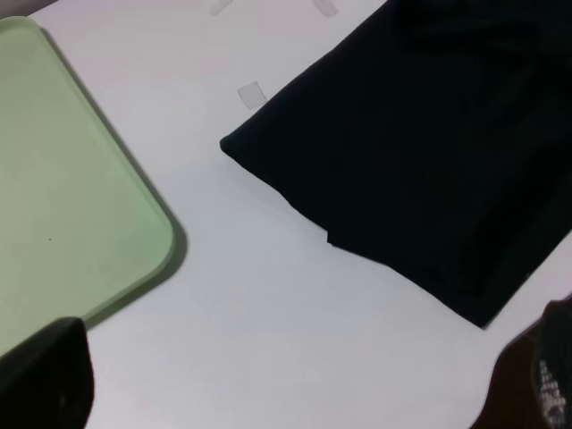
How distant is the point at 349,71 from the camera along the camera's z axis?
1.509 ft

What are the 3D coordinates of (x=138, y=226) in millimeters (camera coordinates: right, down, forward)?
(-114, 12, 422)

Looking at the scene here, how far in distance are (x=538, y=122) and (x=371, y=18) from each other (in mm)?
168

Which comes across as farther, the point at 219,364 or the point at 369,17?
the point at 369,17

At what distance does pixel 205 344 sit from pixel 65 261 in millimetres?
130

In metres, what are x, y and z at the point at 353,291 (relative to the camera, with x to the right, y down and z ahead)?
(0.048, 0.056, 0.378)

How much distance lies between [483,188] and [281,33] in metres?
0.243

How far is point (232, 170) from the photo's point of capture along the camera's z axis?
1.454ft

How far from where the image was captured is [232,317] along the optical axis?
0.380 meters

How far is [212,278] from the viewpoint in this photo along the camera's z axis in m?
0.398

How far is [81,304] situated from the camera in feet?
1.295

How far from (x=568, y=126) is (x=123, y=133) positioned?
35.9 centimetres

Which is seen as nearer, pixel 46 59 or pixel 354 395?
pixel 354 395

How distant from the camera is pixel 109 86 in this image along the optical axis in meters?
0.505

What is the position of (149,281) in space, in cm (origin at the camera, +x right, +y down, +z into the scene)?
(-10.0, 5.2, 40.2)

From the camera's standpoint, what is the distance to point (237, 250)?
0.406m

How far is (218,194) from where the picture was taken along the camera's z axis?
0.433 metres

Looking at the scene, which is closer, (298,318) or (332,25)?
(298,318)

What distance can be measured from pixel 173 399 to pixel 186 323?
0.050m

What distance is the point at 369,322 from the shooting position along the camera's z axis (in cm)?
36.7
